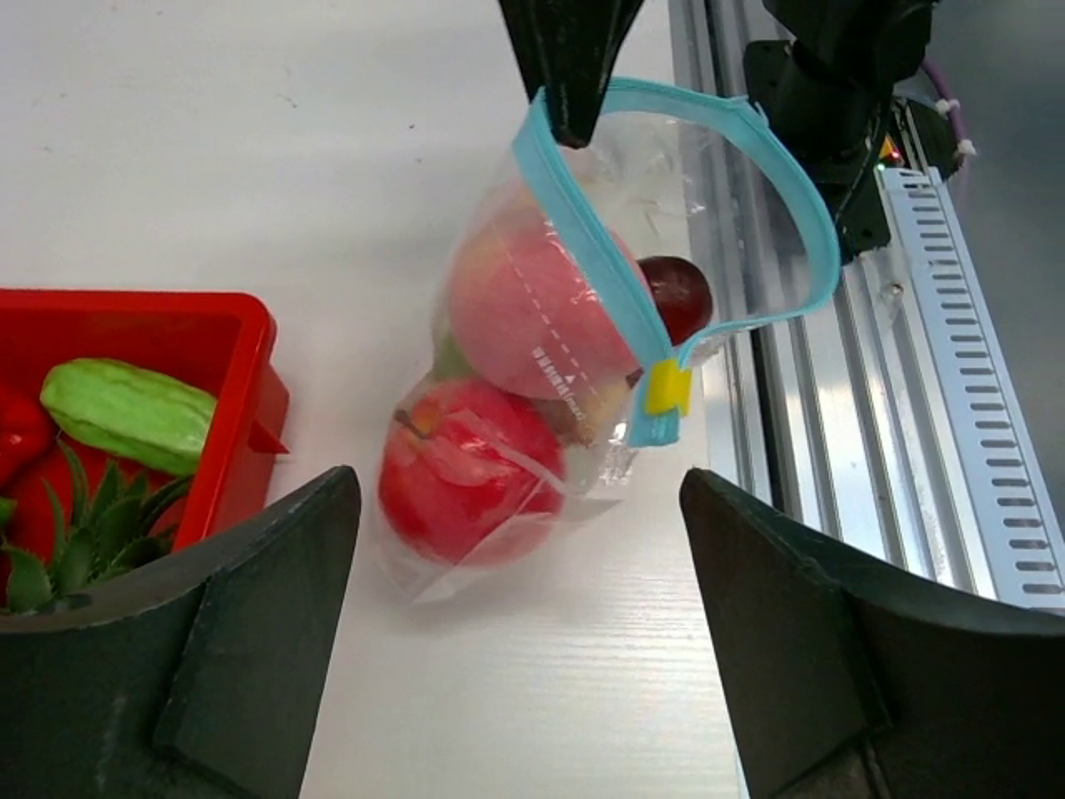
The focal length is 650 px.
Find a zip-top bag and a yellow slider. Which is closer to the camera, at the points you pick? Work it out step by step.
Zip-top bag: pixel (574, 398), depth ≈ 20.9 cm
Yellow slider: pixel (668, 387), depth ≈ 16.9 cm
Depths: 16.9 < 20.9
Answer: yellow slider
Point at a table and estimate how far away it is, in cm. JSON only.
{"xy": [252, 168], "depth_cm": 47.5}
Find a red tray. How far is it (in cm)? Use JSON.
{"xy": [150, 315], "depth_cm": 32.6}
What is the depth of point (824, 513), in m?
0.34
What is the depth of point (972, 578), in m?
0.32
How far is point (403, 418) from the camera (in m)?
0.25
